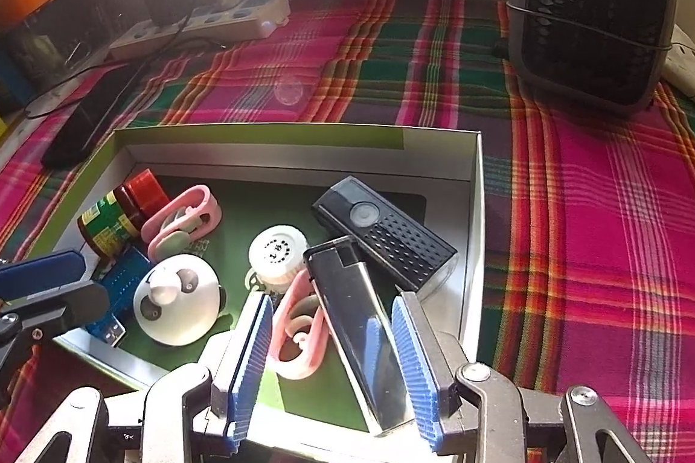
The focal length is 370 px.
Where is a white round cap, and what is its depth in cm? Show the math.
Location: (276, 255)
Opposite edges: (258, 280), (296, 228)
Size in the image = √((296 − 258)² + (280 − 228)²) = 64 px
Physical size ≈ 2.8 cm
Depth = focal length × physical size / size in the image = 370 × 2.8 / 64 = 16.2 cm
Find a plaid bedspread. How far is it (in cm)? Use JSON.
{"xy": [634, 282], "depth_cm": 13.2}
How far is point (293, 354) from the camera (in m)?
0.139
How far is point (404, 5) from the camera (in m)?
0.349
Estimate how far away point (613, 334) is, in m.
0.122
